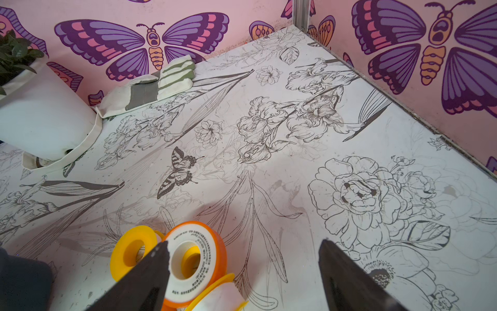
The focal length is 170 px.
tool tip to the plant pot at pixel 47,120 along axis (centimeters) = 23.8
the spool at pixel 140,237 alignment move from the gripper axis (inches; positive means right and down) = [-5.2, 3.9]
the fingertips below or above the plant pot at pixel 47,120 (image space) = below
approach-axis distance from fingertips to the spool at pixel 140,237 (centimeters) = 8.8
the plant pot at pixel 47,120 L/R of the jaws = left
